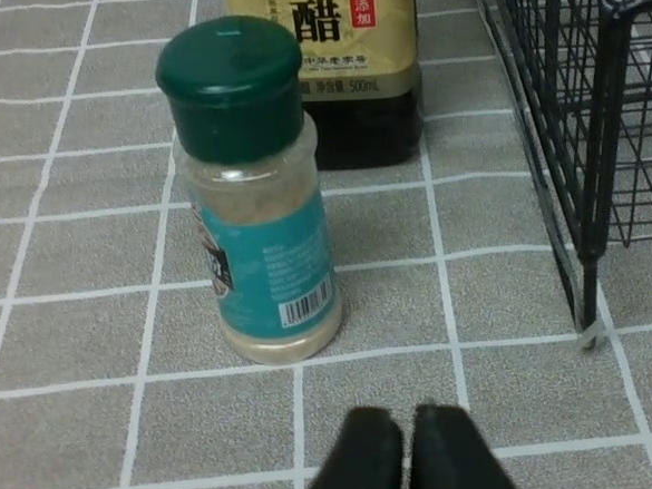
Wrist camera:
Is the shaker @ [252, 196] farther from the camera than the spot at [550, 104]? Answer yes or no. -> no
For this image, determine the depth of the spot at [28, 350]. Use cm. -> around 32 centimeters
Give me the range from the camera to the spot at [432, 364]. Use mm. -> around 296 millimeters
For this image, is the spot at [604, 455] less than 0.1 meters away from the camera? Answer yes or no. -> no
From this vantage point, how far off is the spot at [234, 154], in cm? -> around 25 centimeters
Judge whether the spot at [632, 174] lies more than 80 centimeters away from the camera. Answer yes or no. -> no
